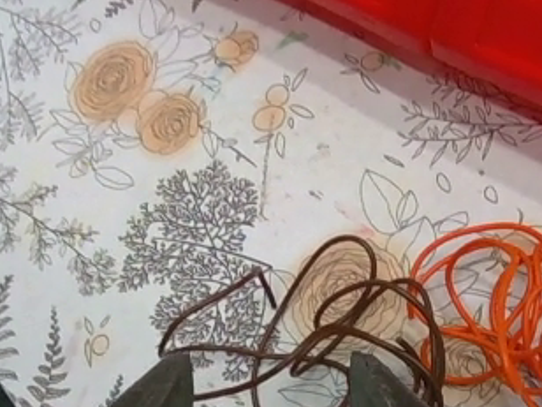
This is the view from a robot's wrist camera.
the spot at pixel column 407, row 57 camera distance (centimetres): 25
est. distance the spot at pixel column 407, row 57 to the spot at pixel column 132, row 259 (centimetres): 12
sensor-to-spot at pixel column 528, row 363 distance (centimetres): 18
depth of the spot at pixel column 488, row 205 (centimetres): 21
farther from lens, the spot at pixel column 27, row 66 or the spot at pixel column 210, row 196: spot at pixel column 27, row 66
true distance the spot at pixel column 27, row 66 to the spot at pixel column 528, row 363 (centimetres): 25
